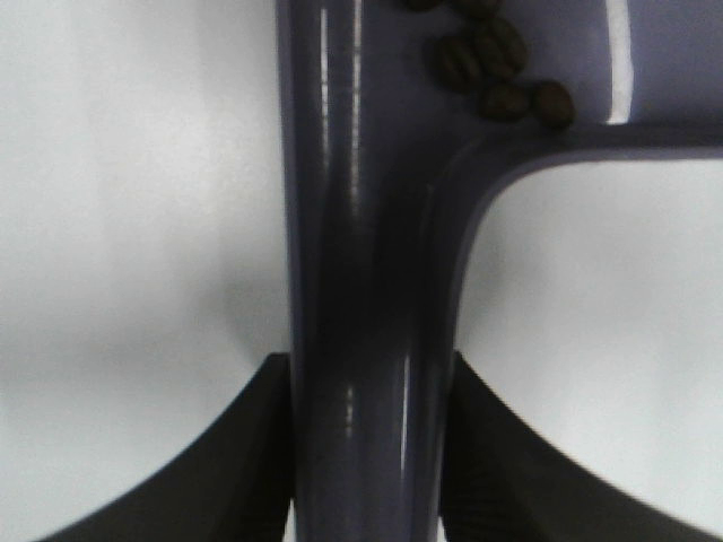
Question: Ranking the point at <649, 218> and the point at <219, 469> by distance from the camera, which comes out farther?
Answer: the point at <649, 218>

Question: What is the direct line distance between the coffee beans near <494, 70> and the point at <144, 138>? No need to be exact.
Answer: 71 mm

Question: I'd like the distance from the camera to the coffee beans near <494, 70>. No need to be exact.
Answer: 111 mm

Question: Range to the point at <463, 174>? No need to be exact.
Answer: 120 mm

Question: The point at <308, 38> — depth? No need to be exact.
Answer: 109 mm

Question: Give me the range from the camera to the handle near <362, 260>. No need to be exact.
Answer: 123 mm

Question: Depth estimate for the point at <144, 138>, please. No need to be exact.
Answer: 112 mm

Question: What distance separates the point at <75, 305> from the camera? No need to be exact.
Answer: 121 mm

